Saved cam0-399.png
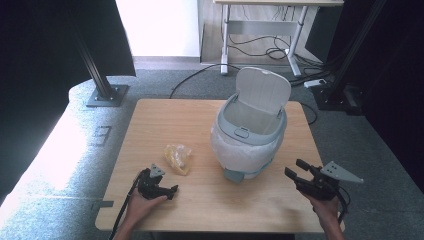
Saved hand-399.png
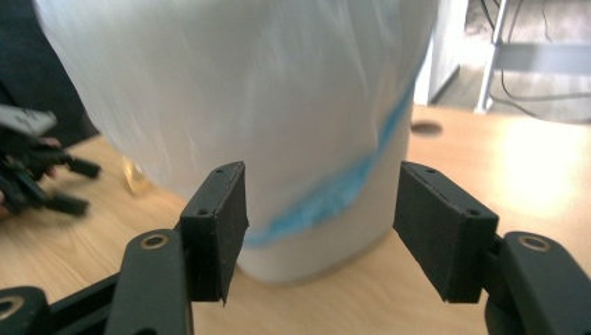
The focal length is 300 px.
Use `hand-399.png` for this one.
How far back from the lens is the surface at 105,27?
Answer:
The depth at the surface at 105,27 is 13.0 centimetres.
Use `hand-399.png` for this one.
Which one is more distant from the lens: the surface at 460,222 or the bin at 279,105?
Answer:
Seen from the camera, of the surface at 460,222 and the bin at 279,105 the further one is the bin at 279,105.
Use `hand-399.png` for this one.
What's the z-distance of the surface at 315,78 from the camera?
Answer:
Looking through the camera, the surface at 315,78 is about 14.9 centimetres away.
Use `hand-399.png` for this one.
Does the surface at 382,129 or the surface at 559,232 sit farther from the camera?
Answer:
Of the surface at 382,129 and the surface at 559,232, the more remote from the camera is the surface at 559,232.
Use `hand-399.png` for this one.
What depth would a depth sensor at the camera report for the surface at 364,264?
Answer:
Looking through the camera, the surface at 364,264 is about 27.0 centimetres away.
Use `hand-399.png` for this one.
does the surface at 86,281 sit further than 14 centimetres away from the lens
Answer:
yes
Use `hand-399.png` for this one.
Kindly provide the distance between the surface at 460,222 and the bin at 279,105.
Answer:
The segment joining the surface at 460,222 and the bin at 279,105 has a length of 10.5 centimetres.
